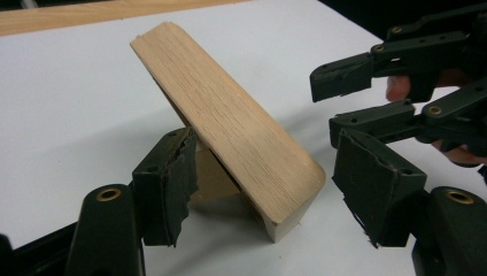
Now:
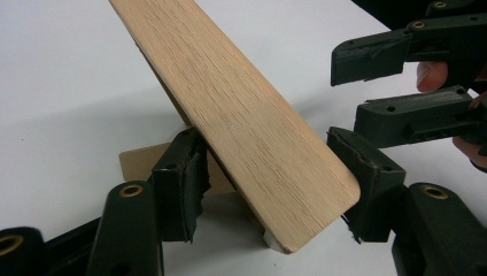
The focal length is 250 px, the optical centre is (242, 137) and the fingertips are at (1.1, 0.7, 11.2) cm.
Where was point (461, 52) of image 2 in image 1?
[418, 67]
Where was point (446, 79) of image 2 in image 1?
[410, 89]
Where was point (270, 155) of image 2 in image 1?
[260, 157]
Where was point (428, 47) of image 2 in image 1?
[391, 65]
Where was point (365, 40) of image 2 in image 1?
[336, 64]
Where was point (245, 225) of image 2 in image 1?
[250, 224]
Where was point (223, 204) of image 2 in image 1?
[230, 206]
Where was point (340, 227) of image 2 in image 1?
[339, 222]
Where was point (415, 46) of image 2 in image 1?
[379, 65]
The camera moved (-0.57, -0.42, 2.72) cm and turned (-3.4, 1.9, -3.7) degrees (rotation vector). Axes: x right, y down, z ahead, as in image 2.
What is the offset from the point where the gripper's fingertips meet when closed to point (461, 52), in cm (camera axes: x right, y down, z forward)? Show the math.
Match in image 1: (418, 67)
Lens distortion: small
With the camera's turn undone = (418, 67) rotated by (3.4, -1.9, 3.7) degrees = (413, 64)
Parallax in x = 413 - 461 = -48 px
Pixels from centre = 413 - 242 = 171 px
Depth = (focal length · move right - pixels from centre · move ahead) / parallax = (250 · (-0.57) - 171 · 2.72) / (-48) = (-142.5 - 465.12) / (-48) = -607.62 / (-48) = 12.7 cm
Right of the camera ≈ 11.3 cm
Down from the camera ≈ -4.3 cm
Offset = (right, down, depth) - fingertips = (11.3, -4.3, 12.7) - (1.1, 0.7, 11.2) = (10.2, -5.0, 1.5) cm
If I closed now, would that point be between the fingertips? no
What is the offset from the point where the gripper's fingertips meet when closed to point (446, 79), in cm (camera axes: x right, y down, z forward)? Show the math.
Match in image 1: (410, 89)
Lens distortion: small
With the camera's turn undone = (410, 89) rotated by (3.4, -1.9, 3.7) degrees = (403, 85)
Parallax in x = 403 - 446 = -43 px
Pixels from centre = 403 - 242 = 161 px
Depth = (focal length · move right - pixels from centre · move ahead) / parallax = (250 · (-0.57) - 161 · 2.72) / (-43) = (-142.5 - 437.92) / (-43) = -580.42 / (-43) = 13.5 cm
Right of the camera ≈ 11.2 cm
Down from the camera ≈ -3.2 cm
Offset = (right, down, depth) - fingertips = (11.2, -3.2, 13.5) - (1.1, 0.7, 11.2) = (10.1, -3.9, 2.3) cm
If I closed now, would that point be between the fingertips? no
